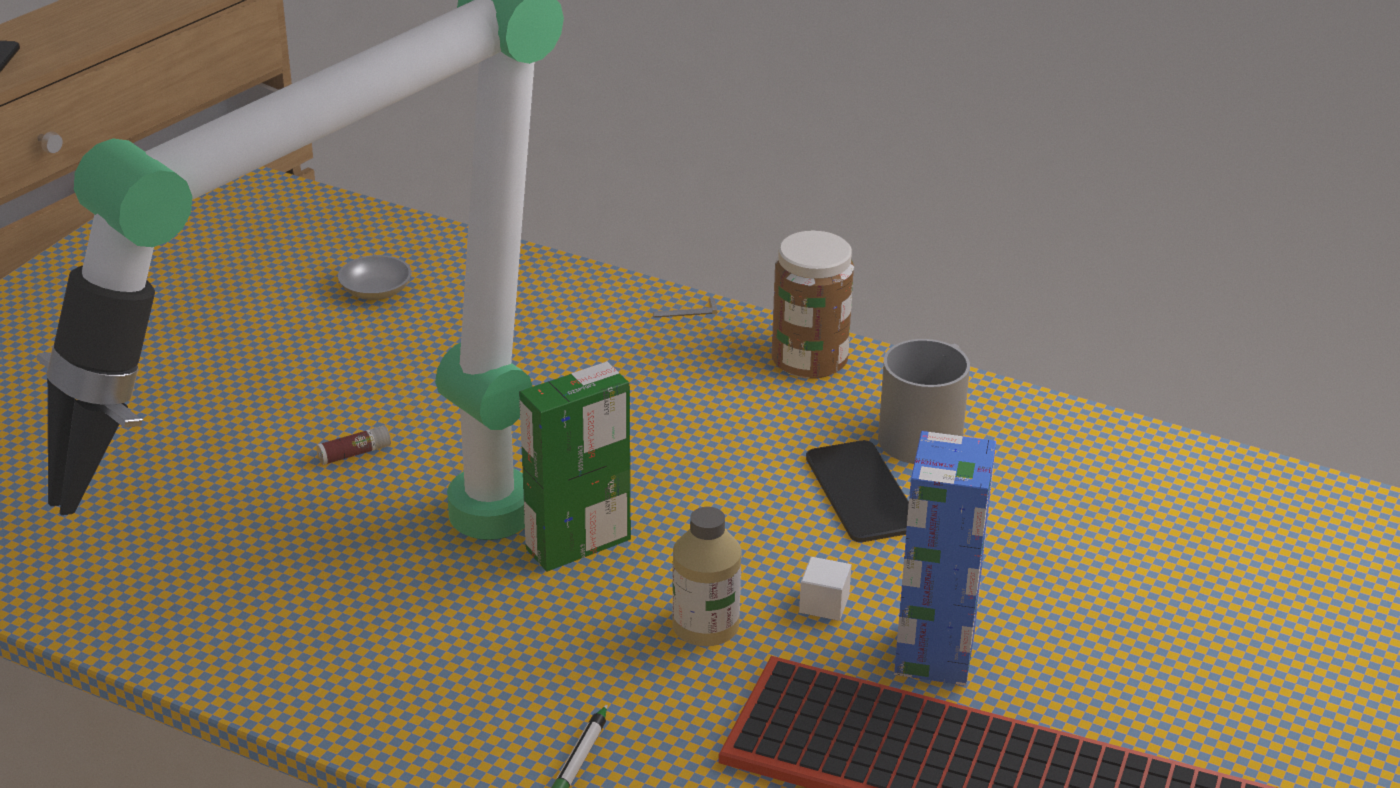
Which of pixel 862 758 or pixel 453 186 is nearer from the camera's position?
pixel 862 758

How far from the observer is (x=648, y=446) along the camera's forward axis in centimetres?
212.6

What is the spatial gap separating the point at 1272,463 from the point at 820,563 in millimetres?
504

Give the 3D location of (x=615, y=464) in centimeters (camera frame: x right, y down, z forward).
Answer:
(-7.7, 6.4, 194.3)

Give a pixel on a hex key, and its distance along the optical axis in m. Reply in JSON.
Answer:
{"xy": [688, 311], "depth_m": 2.323}

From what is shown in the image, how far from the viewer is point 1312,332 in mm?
3507

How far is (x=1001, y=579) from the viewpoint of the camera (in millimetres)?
1963

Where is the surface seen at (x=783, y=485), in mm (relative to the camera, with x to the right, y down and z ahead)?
(81, 89, 2076)

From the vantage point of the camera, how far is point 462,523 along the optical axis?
199.5 centimetres

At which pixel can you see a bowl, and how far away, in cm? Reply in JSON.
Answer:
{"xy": [374, 276], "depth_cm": 237.6}

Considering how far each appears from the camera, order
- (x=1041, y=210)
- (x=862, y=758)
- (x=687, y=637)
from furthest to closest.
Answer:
(x=1041, y=210) → (x=687, y=637) → (x=862, y=758)

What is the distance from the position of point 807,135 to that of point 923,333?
2.303 feet

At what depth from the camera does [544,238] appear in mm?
3725

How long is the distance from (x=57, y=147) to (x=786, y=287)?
108.3cm

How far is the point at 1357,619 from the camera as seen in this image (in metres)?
1.923

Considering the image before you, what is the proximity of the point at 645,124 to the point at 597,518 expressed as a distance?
2.206 metres

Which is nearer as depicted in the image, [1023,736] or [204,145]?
[204,145]

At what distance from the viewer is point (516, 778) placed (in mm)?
1746

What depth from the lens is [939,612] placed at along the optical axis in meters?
1.804
